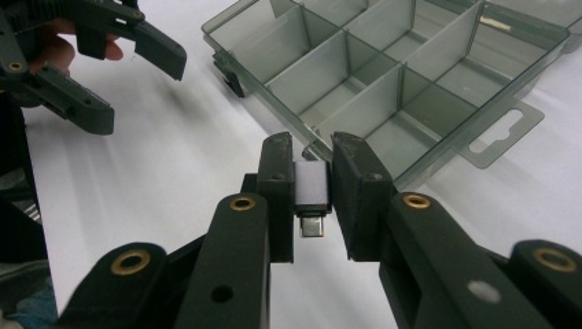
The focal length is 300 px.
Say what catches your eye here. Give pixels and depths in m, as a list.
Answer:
- small grey adapter (312, 191): 0.091 m

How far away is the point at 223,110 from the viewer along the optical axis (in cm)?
24.1

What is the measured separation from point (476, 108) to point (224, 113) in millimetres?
173

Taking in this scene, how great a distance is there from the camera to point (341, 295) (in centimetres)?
15.4

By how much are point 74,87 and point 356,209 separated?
160mm

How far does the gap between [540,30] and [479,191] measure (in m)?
0.090

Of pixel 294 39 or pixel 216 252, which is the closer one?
pixel 216 252

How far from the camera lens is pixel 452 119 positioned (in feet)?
0.528

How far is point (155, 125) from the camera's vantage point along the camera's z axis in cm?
25.4

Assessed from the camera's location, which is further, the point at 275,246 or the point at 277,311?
the point at 277,311

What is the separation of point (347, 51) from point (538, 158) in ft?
0.419

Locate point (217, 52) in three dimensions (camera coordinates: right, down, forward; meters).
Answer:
(-0.054, -0.082, 0.220)

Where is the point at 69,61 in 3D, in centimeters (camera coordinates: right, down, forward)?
(-16.9, -7.9, 22.7)

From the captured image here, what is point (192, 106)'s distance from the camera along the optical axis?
0.253 meters

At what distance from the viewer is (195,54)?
0.948 ft

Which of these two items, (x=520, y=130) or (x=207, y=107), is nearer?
(x=520, y=130)

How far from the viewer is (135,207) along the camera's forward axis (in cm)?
21.7

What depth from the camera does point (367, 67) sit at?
7.73 inches
